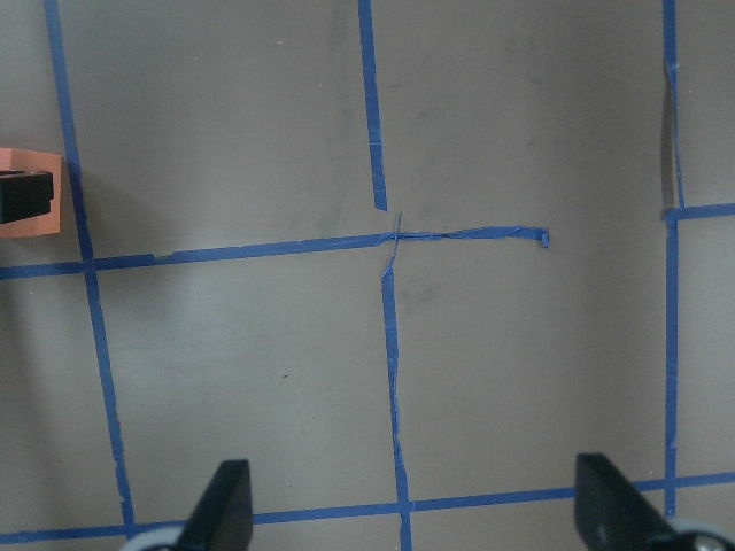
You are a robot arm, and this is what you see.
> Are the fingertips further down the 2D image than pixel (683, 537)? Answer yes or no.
no
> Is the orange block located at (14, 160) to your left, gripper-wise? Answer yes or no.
yes
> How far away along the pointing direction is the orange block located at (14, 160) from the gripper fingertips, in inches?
8.5 inches
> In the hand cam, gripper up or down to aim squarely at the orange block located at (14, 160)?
up
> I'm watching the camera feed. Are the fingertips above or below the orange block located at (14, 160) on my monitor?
below
